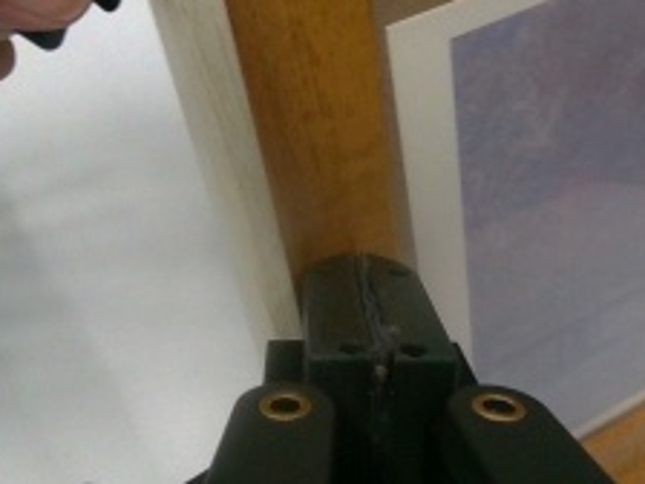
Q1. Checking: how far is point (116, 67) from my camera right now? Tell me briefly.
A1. 336 mm, roughly.

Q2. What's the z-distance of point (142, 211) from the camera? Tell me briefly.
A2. The depth is 272 mm.

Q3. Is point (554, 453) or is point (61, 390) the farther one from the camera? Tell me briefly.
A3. Point (61, 390) is further away.

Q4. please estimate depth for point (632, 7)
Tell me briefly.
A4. Point (632, 7) sits about 119 mm away.

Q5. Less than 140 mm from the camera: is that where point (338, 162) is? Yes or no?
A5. Yes.

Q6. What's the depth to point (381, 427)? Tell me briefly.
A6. I'd estimate 79 mm.

